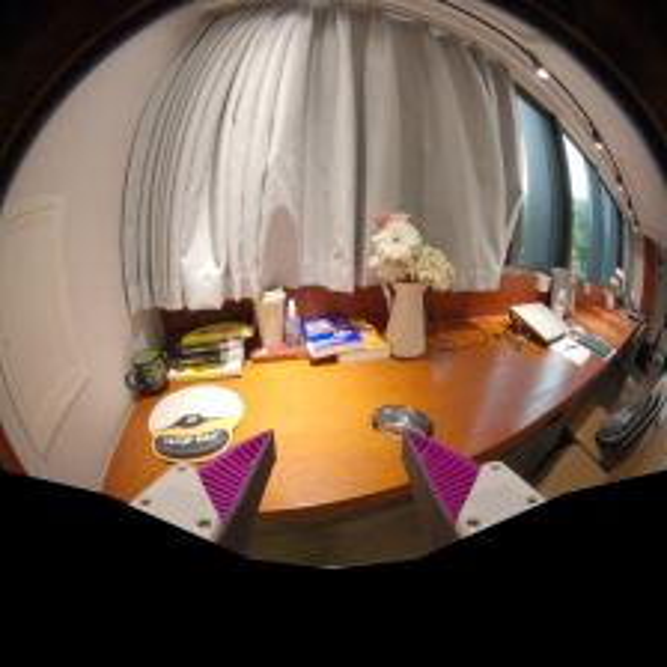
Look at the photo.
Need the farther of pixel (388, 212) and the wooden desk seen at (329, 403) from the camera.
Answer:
pixel (388, 212)
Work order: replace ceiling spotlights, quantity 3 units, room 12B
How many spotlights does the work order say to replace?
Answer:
3 units
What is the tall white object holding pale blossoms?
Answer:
It is a pitcher-style vase.
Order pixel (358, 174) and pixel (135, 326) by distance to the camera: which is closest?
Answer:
pixel (135, 326)
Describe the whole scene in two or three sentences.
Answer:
A long wooden desk runs along a wall beneath pale grey curtains, with uncovered windows further to the right. On it are a mug, a mouse pad, books, a bottle, a pitcher of flowers and a dark mouse-like object. Two gripper jaws with purple ribbed pads reach in from the bottom of the view.
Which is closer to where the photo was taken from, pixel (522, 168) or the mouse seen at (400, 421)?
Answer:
mouse seen at (400, 421)
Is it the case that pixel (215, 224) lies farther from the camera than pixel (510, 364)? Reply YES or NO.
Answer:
NO
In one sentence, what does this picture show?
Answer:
It shows a fisheye view of a long wooden desk by a curtained window, with a gripper's two jaws in the foreground.
